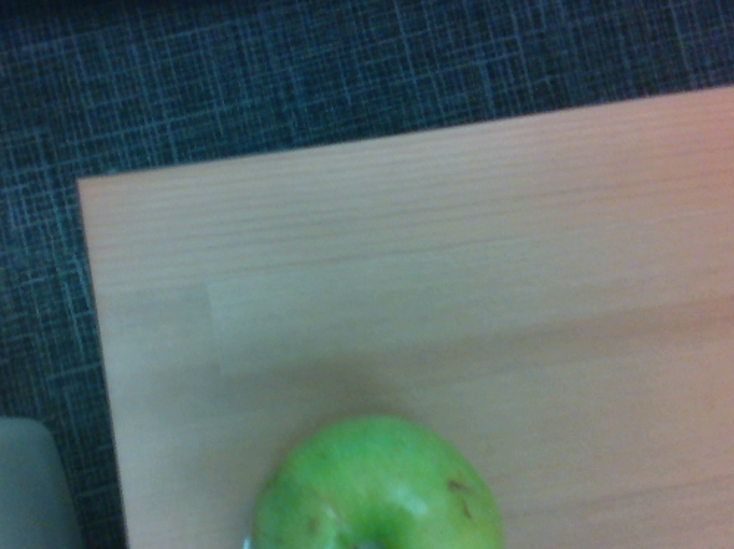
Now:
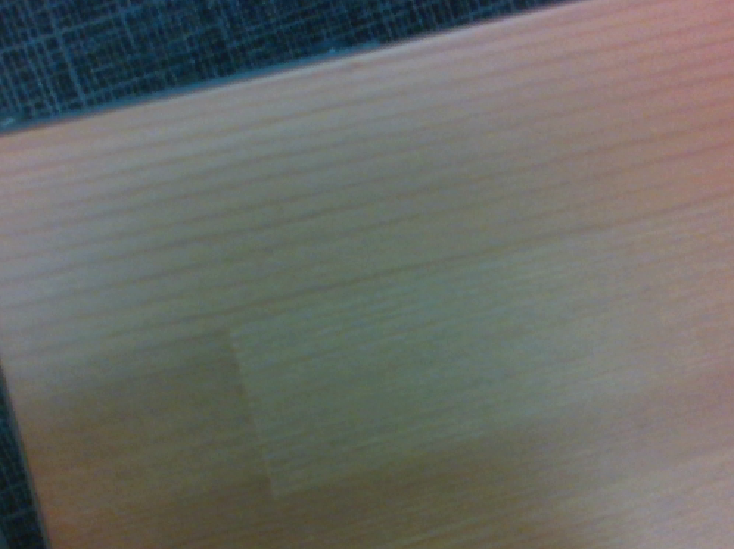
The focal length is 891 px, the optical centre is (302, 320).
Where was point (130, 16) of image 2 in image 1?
[222, 113]
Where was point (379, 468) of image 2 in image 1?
[277, 366]
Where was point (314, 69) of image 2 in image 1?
[263, 160]
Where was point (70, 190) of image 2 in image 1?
[137, 208]
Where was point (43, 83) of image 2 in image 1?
[151, 157]
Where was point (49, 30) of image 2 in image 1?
[161, 118]
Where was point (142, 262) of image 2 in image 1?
[167, 246]
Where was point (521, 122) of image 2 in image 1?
[368, 196]
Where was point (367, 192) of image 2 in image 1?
[284, 223]
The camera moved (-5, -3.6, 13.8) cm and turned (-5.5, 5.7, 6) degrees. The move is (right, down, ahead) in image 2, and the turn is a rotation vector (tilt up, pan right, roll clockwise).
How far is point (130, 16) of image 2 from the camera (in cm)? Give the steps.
Match in image 1: (222, 113)
Lens distortion: small
With the camera's turn undone = (222, 113) rotated by (5.5, -5.7, -6) degrees = (101, 31)
Disparity in x = 101 - 130 = -29 px
Pixels from centre = 101 - 302 = -201 px
Depth = (focal length * move right - pixels from centre * move ahead) / disparity = (891 * (-5) - (-201) * 13.8) / (-29) = (-4455 - (-2773.8)) / (-29) = -1681.2 / (-29) = 58.0 cm
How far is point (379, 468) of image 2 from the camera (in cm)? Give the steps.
Match in image 1: (277, 366)
Lens distortion: small
With the camera's turn undone = (277, 366) rotated by (5.5, -5.7, -6) degrees = (188, 288)
Disparity in x = 188 - 379 = -191 px
Pixels from centre = 188 - 302 = -114 px
Depth = (focal length * move right - pixels from centre * move ahead) / disparity = (891 * (-5) - (-114) * 13.8) / (-191) = (-4455 - (-1573.2)) / (-191) = -2881.8 / (-191) = 15.1 cm
